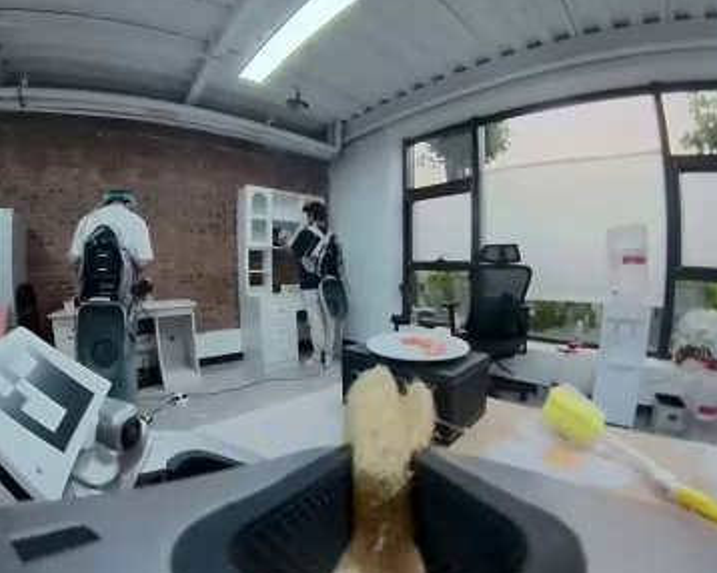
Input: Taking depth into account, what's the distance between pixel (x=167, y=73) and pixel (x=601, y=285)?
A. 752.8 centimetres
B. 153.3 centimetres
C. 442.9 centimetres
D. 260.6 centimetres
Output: C. 442.9 centimetres
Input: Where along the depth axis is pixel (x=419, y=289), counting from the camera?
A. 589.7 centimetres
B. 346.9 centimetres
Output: B. 346.9 centimetres
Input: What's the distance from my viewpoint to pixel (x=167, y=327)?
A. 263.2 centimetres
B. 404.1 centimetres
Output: A. 263.2 centimetres
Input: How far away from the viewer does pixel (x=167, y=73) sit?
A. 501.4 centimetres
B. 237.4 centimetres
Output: B. 237.4 centimetres
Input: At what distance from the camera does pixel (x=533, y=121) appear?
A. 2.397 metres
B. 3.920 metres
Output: A. 2.397 metres
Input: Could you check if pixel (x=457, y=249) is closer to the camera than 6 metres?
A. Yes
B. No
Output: A. Yes
